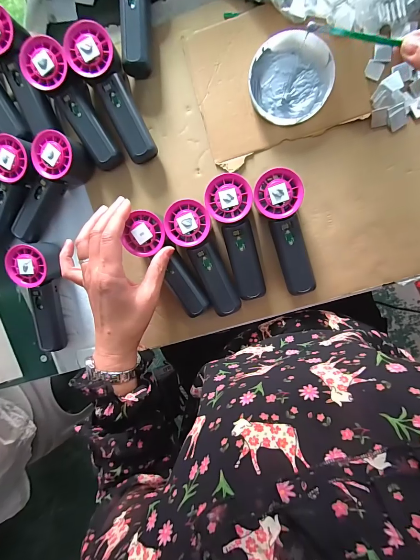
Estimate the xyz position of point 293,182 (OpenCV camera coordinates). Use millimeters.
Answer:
(98, -115, 333)

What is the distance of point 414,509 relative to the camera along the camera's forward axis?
148mm

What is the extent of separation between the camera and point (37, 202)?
0.388m

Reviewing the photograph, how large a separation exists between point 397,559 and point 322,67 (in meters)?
0.456

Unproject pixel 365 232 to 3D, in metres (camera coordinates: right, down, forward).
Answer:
(0.208, -0.064, 0.380)

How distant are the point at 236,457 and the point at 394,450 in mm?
99

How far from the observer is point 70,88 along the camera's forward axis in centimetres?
35.9

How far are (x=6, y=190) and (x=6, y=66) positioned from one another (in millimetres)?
154

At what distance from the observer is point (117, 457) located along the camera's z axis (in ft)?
1.057

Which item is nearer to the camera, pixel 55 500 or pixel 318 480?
pixel 318 480

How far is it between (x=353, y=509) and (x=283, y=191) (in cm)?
28.9

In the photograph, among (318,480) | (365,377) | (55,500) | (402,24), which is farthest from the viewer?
(55,500)

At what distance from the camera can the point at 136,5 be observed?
350 mm

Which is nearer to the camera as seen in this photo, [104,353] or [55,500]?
[104,353]

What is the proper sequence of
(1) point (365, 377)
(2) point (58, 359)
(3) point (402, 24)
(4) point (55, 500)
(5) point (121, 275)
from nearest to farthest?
(1) point (365, 377) < (5) point (121, 275) < (3) point (402, 24) < (2) point (58, 359) < (4) point (55, 500)

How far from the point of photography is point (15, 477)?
685 millimetres

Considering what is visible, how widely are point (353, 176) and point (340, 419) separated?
308 mm

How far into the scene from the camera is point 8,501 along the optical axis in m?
0.675

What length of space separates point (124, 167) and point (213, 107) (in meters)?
0.146

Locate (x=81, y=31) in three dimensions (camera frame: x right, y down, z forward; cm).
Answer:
(-15.0, -29.0, 33.3)

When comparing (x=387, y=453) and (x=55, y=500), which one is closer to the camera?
(x=387, y=453)

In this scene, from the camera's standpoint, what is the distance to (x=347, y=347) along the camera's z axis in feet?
0.856

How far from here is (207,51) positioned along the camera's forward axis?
0.371 meters
